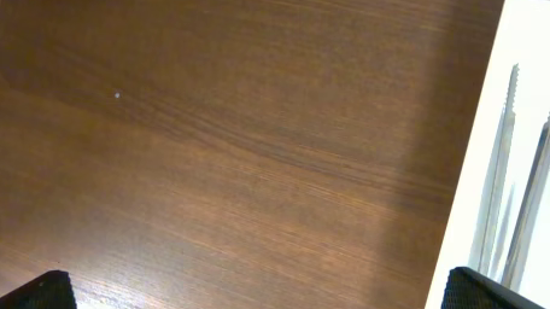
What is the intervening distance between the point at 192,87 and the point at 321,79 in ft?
0.462

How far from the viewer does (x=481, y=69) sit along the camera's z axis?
37.4cm

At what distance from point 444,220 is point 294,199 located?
0.461 feet

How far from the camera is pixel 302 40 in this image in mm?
410

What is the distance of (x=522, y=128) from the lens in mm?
361

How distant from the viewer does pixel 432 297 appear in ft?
1.035

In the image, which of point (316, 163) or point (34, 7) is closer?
point (316, 163)

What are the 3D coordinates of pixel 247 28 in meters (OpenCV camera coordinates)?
(-0.030, -0.137, 0.423)

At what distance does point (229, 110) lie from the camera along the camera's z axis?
1.369 ft

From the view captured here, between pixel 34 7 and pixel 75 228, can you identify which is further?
pixel 34 7

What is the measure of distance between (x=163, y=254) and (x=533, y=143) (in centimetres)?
37.5

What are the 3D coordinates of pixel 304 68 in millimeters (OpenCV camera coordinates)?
(30, -89, 407)

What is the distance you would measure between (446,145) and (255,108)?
191mm

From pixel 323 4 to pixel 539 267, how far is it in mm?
319

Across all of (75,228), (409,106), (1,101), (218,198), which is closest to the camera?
(409,106)

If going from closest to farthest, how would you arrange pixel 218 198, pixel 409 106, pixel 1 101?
1. pixel 409 106
2. pixel 218 198
3. pixel 1 101

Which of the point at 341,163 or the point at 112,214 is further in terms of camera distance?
the point at 112,214

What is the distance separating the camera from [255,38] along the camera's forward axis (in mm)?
421

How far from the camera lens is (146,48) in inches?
17.49

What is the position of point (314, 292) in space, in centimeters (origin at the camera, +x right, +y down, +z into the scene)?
(3.8, 13.4, 38.1)

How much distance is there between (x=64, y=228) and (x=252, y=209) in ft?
0.732

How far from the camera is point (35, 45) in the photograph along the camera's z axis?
1.554 ft

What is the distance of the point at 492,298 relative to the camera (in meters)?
0.079
